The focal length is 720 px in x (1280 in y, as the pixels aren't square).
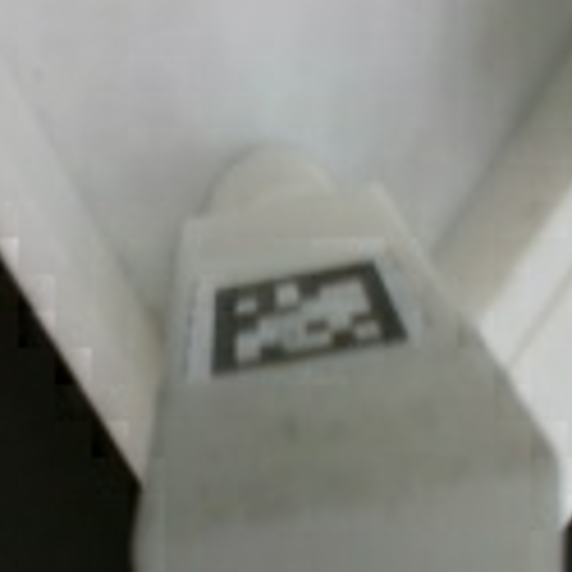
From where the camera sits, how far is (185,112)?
5.30 inches

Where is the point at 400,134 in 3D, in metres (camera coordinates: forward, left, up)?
(0.141, -0.022, 0.017)

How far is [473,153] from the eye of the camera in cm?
14.4

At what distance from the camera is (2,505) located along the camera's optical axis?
0.14m

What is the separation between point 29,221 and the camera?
10.8 cm

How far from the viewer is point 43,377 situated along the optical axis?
0.457 ft

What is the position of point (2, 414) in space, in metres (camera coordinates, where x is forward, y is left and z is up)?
(0.139, 0.055, -0.014)

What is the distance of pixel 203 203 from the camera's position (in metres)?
0.14

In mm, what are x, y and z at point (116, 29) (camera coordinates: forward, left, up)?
(131, 31, 26)

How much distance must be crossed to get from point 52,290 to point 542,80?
9.5 centimetres

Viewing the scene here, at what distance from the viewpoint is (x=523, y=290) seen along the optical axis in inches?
4.80

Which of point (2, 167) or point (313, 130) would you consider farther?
point (313, 130)

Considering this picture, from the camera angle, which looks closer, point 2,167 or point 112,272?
point 2,167

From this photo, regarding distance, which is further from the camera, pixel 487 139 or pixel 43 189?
pixel 487 139

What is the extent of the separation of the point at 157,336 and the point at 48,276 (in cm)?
3.2

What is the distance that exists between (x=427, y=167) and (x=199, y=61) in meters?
0.05

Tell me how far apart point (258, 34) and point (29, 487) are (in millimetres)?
67

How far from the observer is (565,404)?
12.5 cm

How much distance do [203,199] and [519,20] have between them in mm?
64

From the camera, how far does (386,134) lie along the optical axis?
0.14 meters
